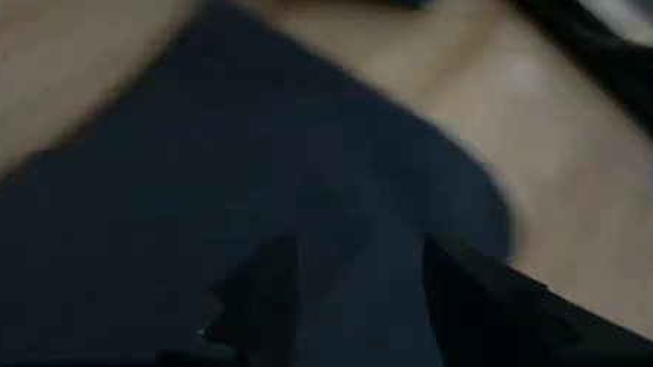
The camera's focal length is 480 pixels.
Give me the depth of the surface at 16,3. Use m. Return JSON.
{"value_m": 0.295}
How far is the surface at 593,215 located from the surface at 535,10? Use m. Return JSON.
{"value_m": 0.225}
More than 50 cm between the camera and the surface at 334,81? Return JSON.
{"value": false}
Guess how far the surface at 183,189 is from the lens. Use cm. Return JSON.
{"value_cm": 28.7}
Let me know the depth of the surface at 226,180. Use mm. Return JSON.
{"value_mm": 300}
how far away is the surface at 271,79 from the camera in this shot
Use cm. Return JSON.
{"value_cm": 34.3}
